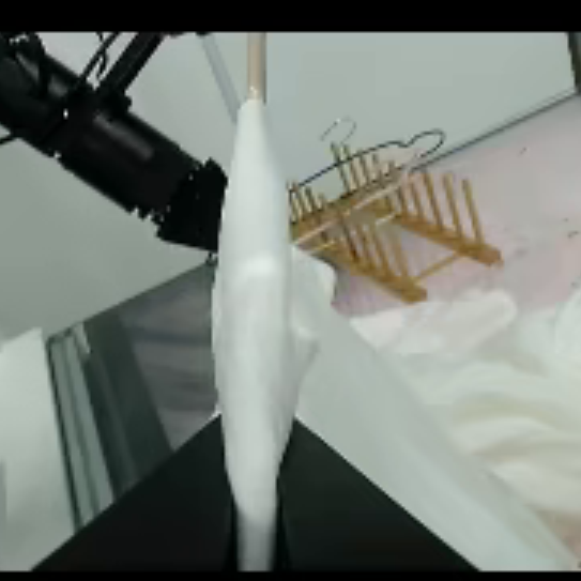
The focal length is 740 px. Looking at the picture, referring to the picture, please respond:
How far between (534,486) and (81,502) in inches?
18.37

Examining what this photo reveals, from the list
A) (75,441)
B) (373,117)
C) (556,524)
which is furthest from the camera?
(373,117)

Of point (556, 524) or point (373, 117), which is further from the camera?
point (373, 117)

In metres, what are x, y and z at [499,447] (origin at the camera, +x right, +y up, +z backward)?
(0.152, -0.115, -0.540)

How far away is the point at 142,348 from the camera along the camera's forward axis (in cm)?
103.9

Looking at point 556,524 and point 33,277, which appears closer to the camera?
point 556,524

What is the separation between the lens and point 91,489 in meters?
0.780

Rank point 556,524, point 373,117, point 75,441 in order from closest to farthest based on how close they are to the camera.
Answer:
point 556,524
point 75,441
point 373,117

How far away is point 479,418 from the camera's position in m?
0.550

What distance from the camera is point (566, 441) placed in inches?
21.18

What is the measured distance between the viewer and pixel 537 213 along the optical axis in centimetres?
100.1

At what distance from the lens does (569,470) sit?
0.524 metres

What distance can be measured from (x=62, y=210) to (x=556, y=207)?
721mm

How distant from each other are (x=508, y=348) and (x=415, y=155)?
70.1 cm

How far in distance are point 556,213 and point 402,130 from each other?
389 mm

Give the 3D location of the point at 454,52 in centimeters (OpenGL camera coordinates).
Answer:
(27.3, 39.6, -128.1)

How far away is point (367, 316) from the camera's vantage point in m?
0.810

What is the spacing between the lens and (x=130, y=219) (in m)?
1.188

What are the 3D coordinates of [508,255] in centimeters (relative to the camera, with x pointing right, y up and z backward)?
(26.8, 4.3, -92.9)

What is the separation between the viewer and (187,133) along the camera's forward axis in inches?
46.04

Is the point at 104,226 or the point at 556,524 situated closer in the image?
the point at 556,524

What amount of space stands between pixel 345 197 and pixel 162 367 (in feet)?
1.459

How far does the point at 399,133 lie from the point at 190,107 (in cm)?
36.8
